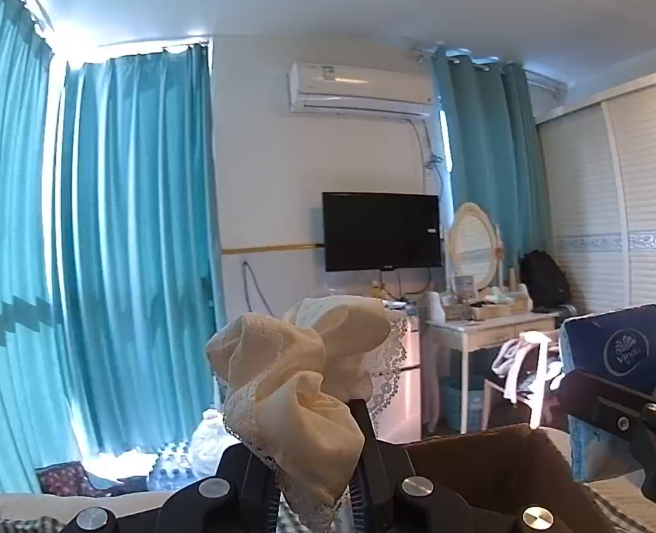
distance the surface at 434,60 to the tissue pack at 620,352 (m) ... 2.81
the surface at 218,514 camera depth (m) ... 0.07
the tissue pack at 620,352 or the surface at 506,412 nearer camera ... tissue pack at 620,352
the surface at 563,98 camera distance (m) ... 2.85
depth at the surface at 434,60 (m) ... 2.45
